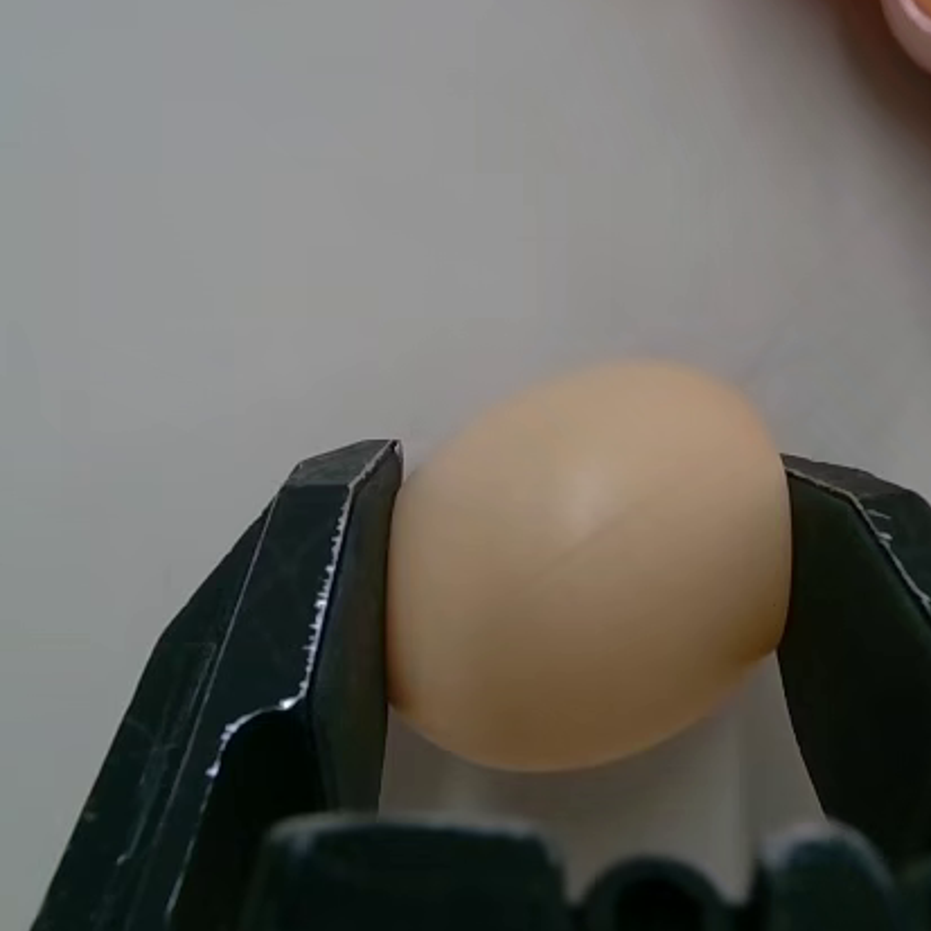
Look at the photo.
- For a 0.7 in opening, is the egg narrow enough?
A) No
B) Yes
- A
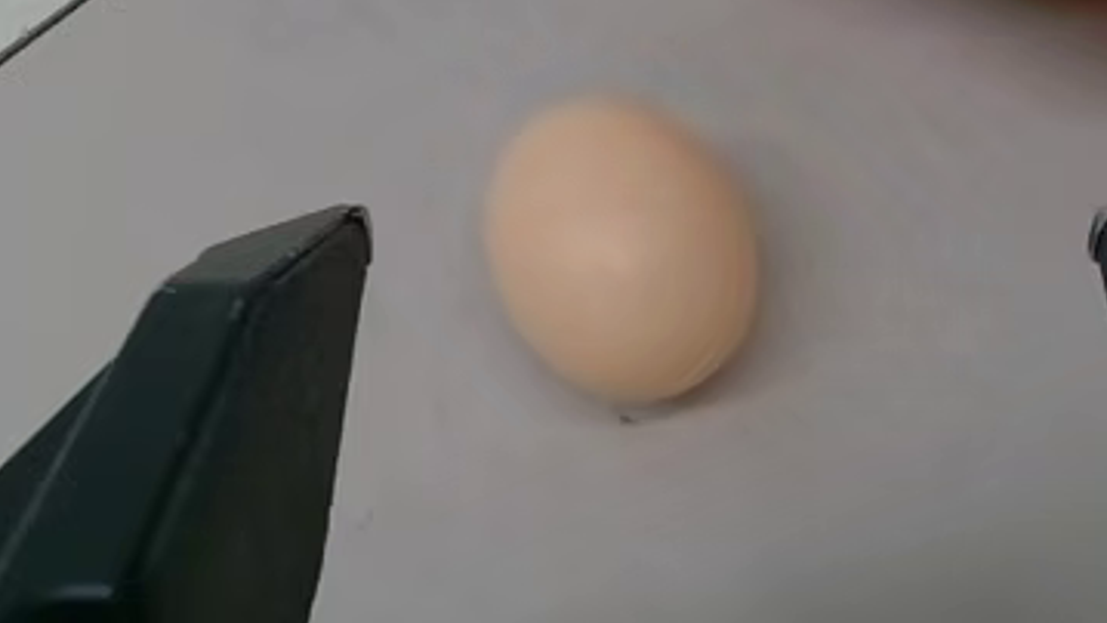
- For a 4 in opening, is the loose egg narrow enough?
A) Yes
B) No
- A
